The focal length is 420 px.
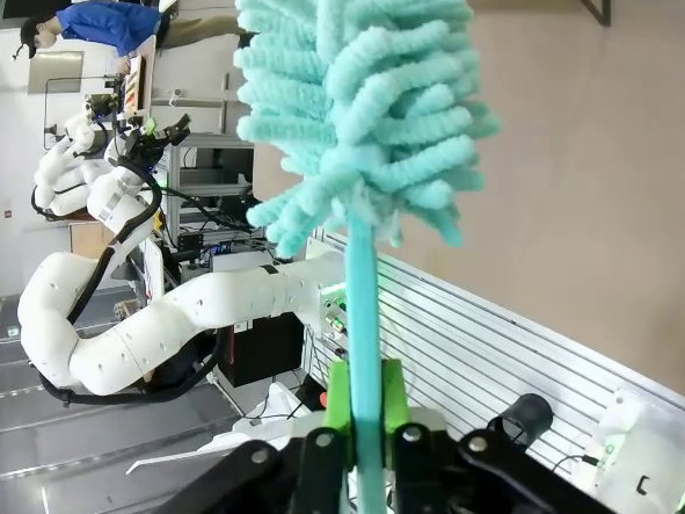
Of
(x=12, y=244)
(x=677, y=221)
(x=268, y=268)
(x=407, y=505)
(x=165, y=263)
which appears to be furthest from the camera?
(x=12, y=244)

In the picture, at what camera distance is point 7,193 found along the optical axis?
434.6cm

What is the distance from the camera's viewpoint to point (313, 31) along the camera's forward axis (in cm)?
10.6

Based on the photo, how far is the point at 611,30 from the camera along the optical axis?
14.03 inches

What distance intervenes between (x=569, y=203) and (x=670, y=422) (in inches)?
14.49

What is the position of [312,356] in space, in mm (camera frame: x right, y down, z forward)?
(-86, 284, 1162)

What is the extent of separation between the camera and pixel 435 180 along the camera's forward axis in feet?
0.364

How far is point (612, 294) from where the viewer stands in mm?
409

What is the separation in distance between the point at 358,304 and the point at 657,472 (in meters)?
0.534

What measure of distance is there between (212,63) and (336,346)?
325.1 cm

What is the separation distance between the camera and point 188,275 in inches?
96.77

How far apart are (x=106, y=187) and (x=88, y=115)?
55.78 inches

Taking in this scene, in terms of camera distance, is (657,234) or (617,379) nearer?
(657,234)

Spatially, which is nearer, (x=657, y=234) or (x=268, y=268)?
(x=657, y=234)

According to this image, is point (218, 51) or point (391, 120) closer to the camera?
point (391, 120)

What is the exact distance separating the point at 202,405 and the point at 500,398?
13.553 ft

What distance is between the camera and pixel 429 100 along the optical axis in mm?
102

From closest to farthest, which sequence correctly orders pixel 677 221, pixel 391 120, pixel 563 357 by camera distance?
pixel 391 120
pixel 677 221
pixel 563 357

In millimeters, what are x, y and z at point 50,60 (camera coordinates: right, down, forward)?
(-4003, -2737, 4280)

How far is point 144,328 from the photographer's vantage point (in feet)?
2.355

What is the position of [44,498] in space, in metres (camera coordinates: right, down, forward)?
(-2.521, 1.988, 2.425)

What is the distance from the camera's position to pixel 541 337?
2.060ft

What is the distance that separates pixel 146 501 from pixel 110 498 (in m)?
0.324
